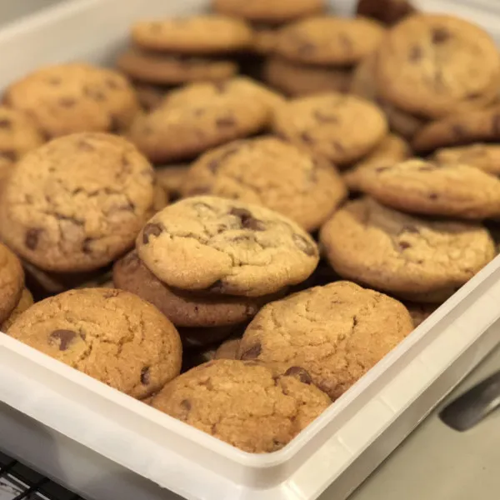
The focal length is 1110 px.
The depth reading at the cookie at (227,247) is forty centimetres.
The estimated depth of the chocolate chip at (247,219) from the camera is forty-two centimetres.
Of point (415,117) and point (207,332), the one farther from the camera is point (415,117).
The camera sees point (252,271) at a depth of thirty-nine centimetres.
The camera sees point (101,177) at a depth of forty-four centimetres.
